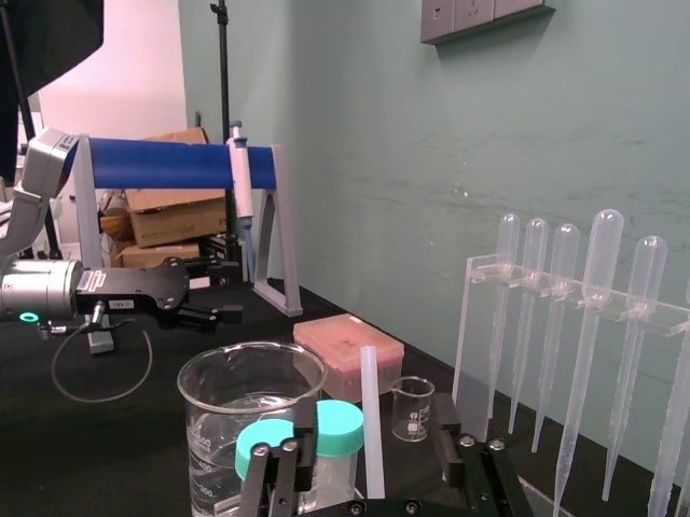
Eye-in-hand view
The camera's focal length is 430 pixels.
Of the point at (513, 82) and the point at (386, 154), the one sitting further away is the point at (386, 154).
In the depth comparison of the point at (535, 95) and the point at (169, 19), the closer one is the point at (535, 95).
Of the point at (459, 43) and the point at (630, 45), the more remote from the camera is the point at (459, 43).
The point at (277, 86) has a depth from the camera of 1456 millimetres.
The distance of the point at (386, 154) from the point at (459, 43) is about 293 millimetres.
The point at (169, 19) lies at a distance from the point at (277, 86) of about 1348 millimetres.
